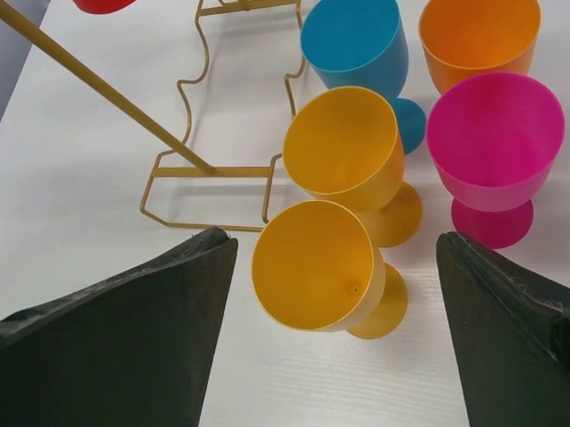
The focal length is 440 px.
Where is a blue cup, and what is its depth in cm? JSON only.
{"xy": [352, 34], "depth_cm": 37.8}
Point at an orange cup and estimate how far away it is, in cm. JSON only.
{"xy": [479, 21], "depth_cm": 34.0}
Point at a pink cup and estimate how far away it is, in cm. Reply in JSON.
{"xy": [494, 135], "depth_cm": 33.2}
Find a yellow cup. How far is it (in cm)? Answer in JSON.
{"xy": [343, 150], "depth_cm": 36.3}
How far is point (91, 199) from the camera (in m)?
0.57
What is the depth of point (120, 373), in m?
0.07
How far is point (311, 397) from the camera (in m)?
0.40
